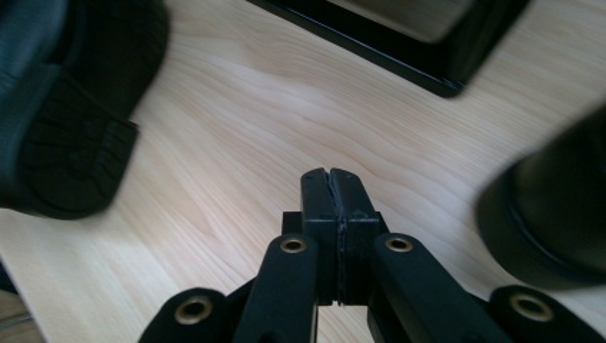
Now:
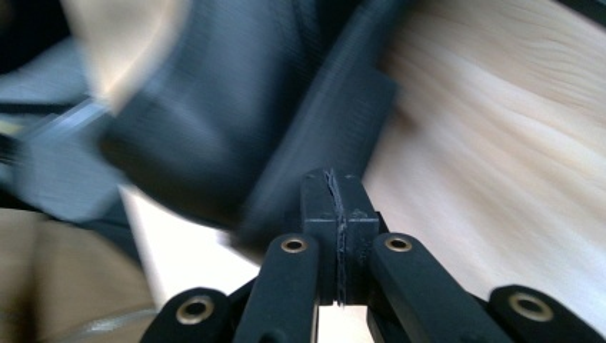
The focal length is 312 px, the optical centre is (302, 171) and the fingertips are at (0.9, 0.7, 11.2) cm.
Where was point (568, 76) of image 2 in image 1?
[292, 61]
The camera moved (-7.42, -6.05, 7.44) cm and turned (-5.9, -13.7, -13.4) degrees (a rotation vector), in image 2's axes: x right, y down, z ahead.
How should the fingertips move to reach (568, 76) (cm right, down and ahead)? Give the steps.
Match in image 1: (292, 61)
Lens distortion: small
Corrected for the turn = (292, 61) rotated by (5.9, 13.7, 13.4) degrees = (400, 29)
Disparity in x = 400 − 568 = -168 px
Pixels from centre = 400 − 302 = 98 px
Depth = (focal length × move right − pixels from centre × move ahead) / disparity = (312 × (-7.42) − 98 × 7.44) / (-168) = (-2315.04 − 729.12) / (-168) = -3044.16 / (-168) = 18.1 cm
Right of the camera ≈ 15.6 cm
Down from the camera ≈ -5.6 cm
Offset = (right, down, depth) − fingertips = (15.6, -5.6, 18.1) − (0.9, 0.7, 11.2) = (14.7, -6.3, 6.9) cm
Between the fingers? no
